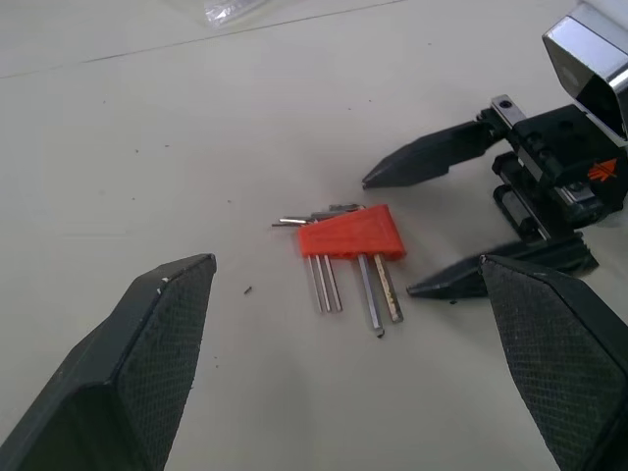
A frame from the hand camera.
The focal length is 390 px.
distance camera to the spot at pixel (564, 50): 12.3 centimetres
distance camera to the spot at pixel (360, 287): 18.7 centimetres
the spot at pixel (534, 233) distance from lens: 18.0 centimetres
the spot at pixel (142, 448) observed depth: 6.2 centimetres
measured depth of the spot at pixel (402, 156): 20.5 centimetres
